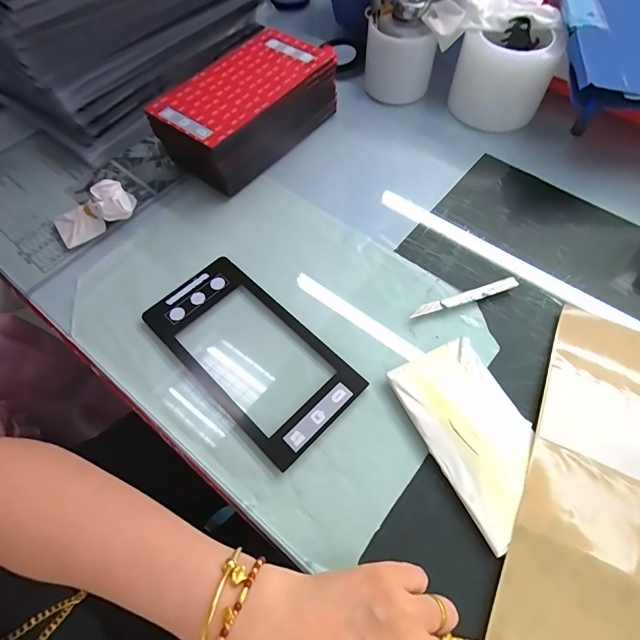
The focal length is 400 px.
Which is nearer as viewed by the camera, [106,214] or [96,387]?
[106,214]

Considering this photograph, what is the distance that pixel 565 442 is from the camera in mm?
312

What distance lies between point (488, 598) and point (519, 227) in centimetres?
35.0

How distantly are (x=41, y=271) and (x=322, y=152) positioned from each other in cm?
36.2

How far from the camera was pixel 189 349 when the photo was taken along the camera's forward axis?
36.0cm

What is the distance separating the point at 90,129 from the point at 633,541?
0.632m

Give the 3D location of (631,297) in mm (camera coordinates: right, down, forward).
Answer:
(387, -27, 501)

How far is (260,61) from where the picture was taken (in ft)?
1.545

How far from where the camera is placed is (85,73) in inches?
18.18

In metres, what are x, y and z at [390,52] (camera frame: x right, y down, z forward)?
(0.089, -0.336, 0.505)

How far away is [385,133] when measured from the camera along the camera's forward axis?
0.580 metres

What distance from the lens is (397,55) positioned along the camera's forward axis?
0.508 meters

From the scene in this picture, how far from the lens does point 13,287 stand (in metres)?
0.419

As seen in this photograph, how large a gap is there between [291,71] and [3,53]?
31.8cm

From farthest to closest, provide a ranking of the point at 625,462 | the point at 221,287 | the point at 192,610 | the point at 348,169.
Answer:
1. the point at 348,169
2. the point at 221,287
3. the point at 625,462
4. the point at 192,610

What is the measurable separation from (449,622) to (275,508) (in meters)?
0.133

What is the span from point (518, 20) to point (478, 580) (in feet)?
1.940

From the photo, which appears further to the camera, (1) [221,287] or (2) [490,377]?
(1) [221,287]

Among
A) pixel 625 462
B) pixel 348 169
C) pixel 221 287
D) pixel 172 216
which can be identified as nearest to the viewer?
pixel 625 462

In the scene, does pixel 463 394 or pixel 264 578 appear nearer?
pixel 264 578

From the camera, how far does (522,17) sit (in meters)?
0.482

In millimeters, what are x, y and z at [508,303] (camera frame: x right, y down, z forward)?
(180, -15, 385)

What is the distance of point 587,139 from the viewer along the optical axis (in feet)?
1.771
